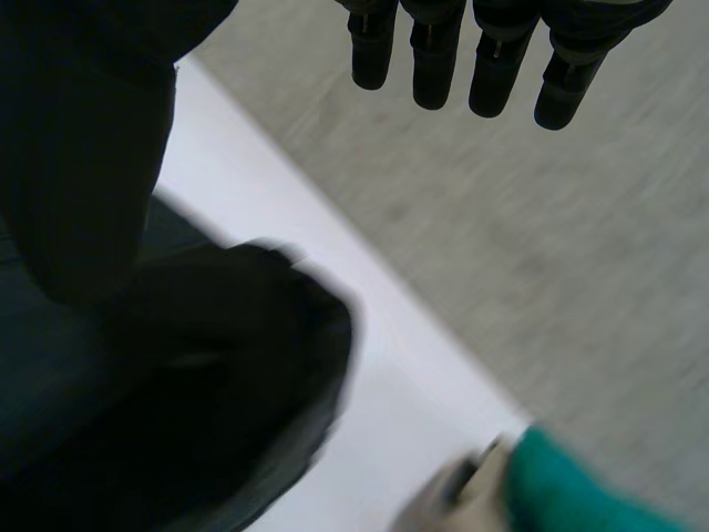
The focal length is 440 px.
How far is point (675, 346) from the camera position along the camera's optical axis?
55.3 cm

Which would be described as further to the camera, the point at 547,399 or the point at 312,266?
the point at 547,399

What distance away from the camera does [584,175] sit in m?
0.55

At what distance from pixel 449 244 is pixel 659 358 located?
1.013ft

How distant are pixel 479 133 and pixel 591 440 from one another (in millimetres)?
461

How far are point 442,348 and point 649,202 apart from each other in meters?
0.32

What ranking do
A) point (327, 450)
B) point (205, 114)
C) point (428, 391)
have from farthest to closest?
point (205, 114) → point (428, 391) → point (327, 450)

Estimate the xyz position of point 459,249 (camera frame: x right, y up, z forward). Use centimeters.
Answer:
(15.6, 1.8, 63.0)

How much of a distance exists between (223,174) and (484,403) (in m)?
0.45

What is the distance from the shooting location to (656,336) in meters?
0.56

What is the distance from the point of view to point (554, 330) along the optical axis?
0.60 metres

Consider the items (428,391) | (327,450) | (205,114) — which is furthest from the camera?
(205,114)

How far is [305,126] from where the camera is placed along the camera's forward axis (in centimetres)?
67.8

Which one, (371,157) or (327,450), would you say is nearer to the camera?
(327,450)

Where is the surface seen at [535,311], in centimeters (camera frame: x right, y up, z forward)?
(25.9, -6.9, 60.9)

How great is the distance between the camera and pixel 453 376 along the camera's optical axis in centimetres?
57.1

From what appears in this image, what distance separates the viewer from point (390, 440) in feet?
1.28

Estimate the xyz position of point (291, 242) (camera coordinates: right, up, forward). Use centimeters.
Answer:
(-6.9, 2.4, 51.6)

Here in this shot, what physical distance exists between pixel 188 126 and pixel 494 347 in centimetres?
51.6

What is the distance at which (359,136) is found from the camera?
0.65 metres

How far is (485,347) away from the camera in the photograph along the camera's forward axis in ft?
2.12

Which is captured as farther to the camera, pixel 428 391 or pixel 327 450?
pixel 428 391

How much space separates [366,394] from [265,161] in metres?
0.37
